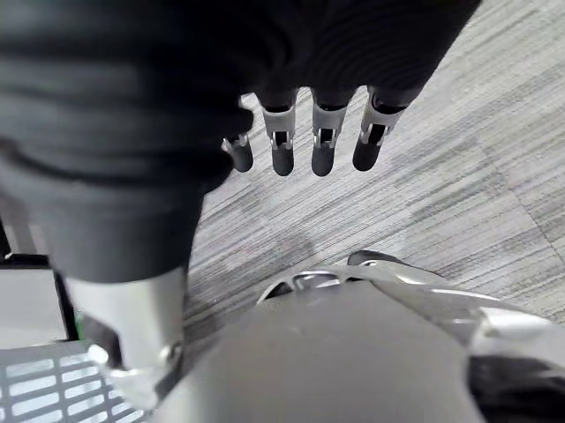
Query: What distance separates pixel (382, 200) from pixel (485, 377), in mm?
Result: 520 mm
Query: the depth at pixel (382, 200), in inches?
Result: 22.5 in
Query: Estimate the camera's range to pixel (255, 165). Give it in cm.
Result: 69.0 cm
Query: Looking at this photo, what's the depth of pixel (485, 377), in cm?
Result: 8.6 cm
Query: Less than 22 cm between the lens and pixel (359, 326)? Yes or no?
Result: Yes
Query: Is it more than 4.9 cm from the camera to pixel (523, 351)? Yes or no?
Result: Yes
